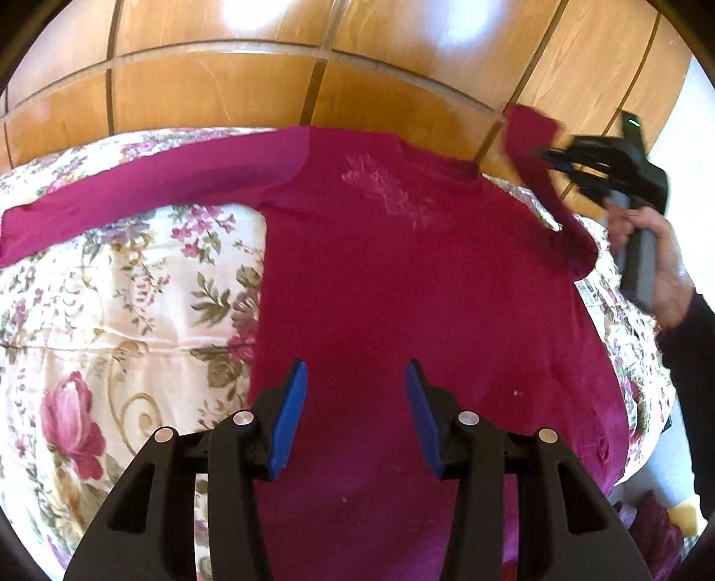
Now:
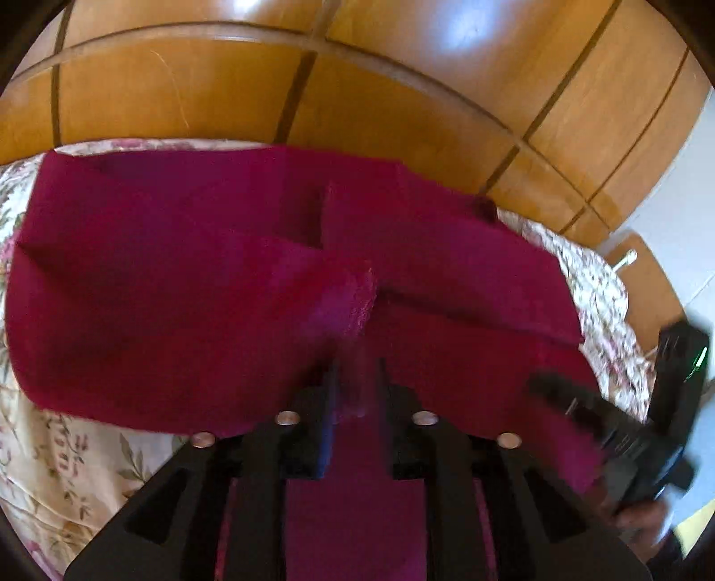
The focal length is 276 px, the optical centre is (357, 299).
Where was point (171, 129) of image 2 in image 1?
[215, 121]
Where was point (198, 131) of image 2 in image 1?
[237, 122]
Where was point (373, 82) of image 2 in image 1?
[371, 79]
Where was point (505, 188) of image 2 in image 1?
[495, 159]
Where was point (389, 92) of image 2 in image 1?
[384, 86]
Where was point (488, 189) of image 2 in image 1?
[479, 161]
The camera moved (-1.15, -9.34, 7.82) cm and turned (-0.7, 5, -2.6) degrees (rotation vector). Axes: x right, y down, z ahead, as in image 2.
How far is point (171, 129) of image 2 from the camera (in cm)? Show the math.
In image 1: (215, 121)
Lens distortion: too large to triangulate
Estimated depth ≈ 25.5 cm
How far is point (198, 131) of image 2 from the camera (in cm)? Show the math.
In image 1: (237, 122)
Lens distortion: too large to triangulate
Estimated depth ≈ 27.4 cm
